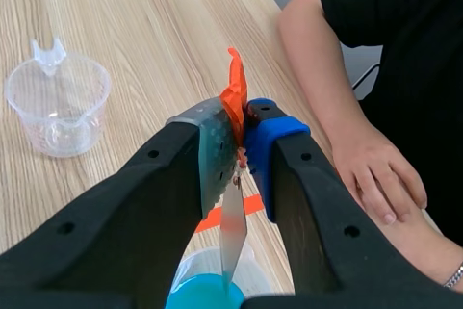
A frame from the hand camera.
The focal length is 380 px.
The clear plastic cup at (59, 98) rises 8.6 cm from the table.
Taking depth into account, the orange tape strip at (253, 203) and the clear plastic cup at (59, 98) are 26.4 cm apart.
